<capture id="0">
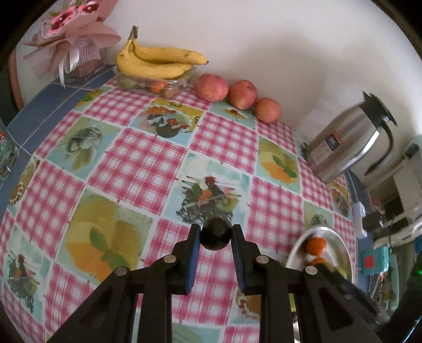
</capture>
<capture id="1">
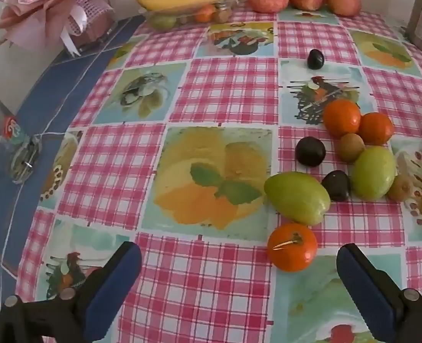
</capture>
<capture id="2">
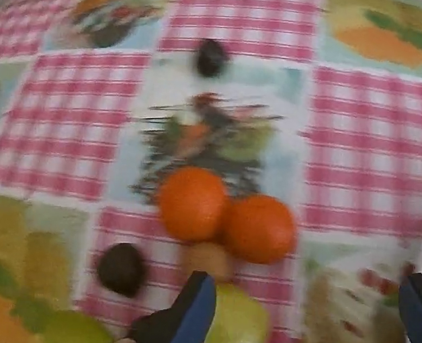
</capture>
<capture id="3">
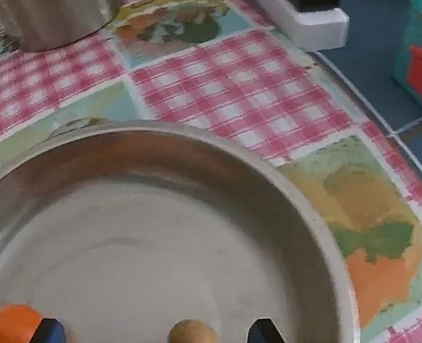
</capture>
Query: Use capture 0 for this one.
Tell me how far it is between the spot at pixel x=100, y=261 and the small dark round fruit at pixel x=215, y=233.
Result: I get 6.2 inches.
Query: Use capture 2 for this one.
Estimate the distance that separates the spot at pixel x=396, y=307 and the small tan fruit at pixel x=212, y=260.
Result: 4.1 inches
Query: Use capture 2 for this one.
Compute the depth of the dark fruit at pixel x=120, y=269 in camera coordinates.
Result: Its depth is about 6.9 inches.
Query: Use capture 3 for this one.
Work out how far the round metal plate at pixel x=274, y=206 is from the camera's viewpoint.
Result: About 7.1 inches from the camera.
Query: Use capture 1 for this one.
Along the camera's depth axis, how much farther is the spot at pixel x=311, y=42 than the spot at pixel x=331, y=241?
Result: The gap is 5.0 inches.
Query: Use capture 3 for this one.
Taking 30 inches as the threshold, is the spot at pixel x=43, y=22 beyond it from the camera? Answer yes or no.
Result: no
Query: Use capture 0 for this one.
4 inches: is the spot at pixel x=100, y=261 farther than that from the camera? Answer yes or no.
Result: yes
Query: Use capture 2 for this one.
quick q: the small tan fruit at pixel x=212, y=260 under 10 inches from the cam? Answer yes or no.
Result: yes
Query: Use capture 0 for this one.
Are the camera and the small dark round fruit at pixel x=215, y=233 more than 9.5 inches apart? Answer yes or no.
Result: no
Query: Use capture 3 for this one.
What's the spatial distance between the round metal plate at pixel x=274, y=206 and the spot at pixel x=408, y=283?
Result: It comes to 3.6 inches.
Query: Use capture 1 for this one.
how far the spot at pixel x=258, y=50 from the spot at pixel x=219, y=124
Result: About 5.8 inches.
